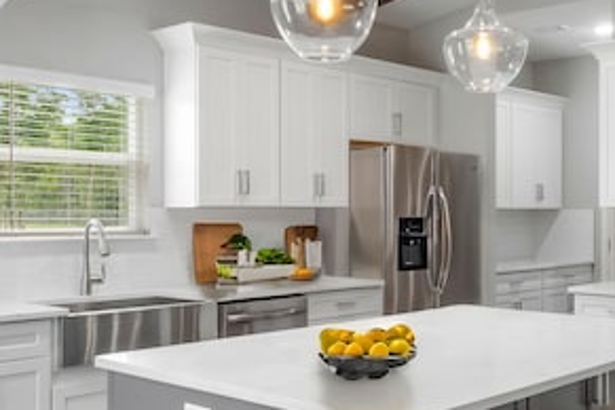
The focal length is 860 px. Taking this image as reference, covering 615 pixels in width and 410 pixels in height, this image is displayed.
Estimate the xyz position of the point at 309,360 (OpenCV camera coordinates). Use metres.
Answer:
(0.01, 0.49, 2.72)

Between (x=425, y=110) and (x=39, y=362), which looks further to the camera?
(x=425, y=110)

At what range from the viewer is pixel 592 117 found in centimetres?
757

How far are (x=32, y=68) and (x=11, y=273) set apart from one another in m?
1.08

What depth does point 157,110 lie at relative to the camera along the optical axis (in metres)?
5.24

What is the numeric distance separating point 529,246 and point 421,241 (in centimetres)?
233

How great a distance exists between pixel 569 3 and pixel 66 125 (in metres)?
3.41

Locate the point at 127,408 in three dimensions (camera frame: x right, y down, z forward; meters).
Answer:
(-0.55, 0.63, 2.77)

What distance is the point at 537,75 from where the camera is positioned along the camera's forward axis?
8049 millimetres

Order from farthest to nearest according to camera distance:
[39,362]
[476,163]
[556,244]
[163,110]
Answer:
[556,244], [476,163], [163,110], [39,362]

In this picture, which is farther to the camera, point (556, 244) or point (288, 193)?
point (556, 244)

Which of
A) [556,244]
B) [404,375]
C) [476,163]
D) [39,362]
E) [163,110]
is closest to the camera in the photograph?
[404,375]

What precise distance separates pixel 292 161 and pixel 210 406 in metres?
3.15

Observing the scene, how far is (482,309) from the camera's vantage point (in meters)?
3.94

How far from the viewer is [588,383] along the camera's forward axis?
3189mm

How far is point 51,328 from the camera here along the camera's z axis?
4.10 m

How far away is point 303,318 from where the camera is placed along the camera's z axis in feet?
16.8

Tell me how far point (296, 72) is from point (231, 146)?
0.73m

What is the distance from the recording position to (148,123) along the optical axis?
17.1ft

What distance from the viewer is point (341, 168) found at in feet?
19.0

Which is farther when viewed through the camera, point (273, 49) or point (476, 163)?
point (476, 163)

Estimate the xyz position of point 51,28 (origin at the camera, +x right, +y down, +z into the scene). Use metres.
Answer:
(-1.35, -0.95, 4.82)

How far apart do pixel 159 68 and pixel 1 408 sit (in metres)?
2.19
